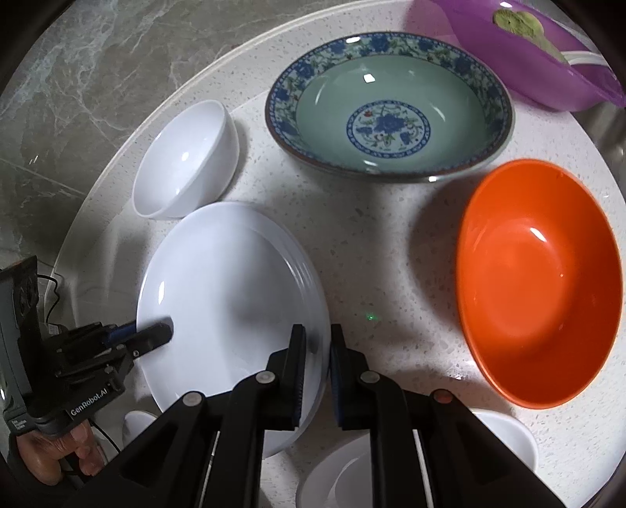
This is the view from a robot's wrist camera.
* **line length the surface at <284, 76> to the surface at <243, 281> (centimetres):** 14.8
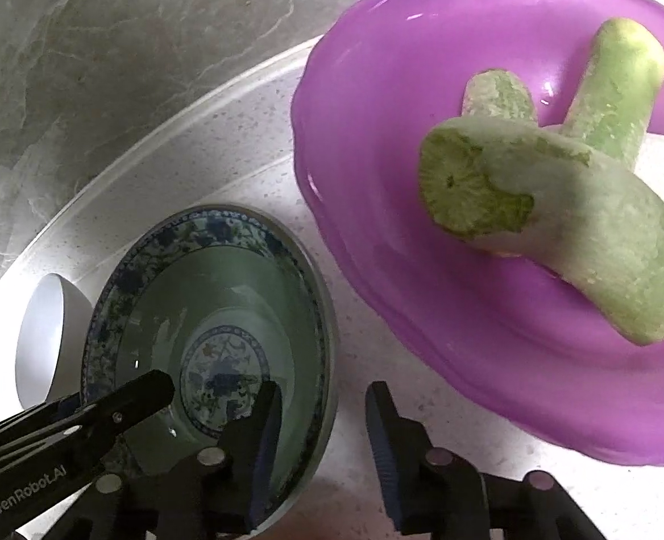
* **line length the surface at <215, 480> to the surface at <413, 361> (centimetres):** 9.7
